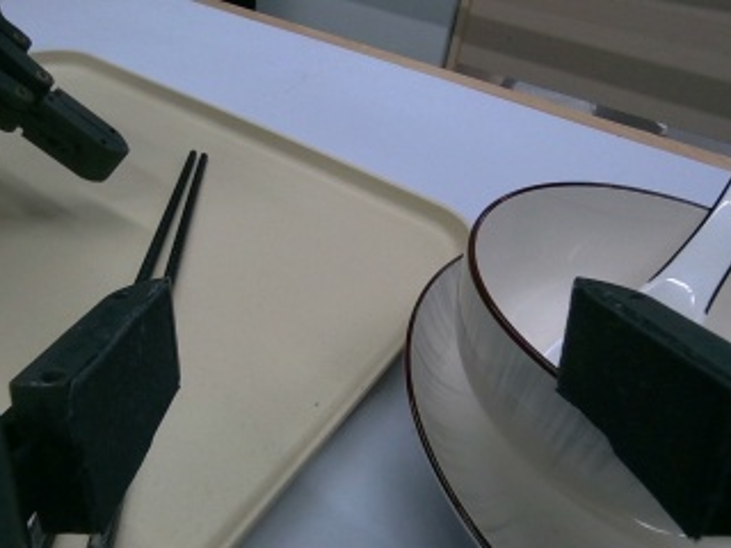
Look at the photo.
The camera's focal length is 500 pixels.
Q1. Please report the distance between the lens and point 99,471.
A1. That's 64 mm.

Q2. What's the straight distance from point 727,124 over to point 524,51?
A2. It comes to 507 mm.

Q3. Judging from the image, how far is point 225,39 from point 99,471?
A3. About 505 mm, straight-line.

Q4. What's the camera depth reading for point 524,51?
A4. Point 524,51 sits about 1373 mm away.

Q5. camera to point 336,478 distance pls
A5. 156 mm from the camera.

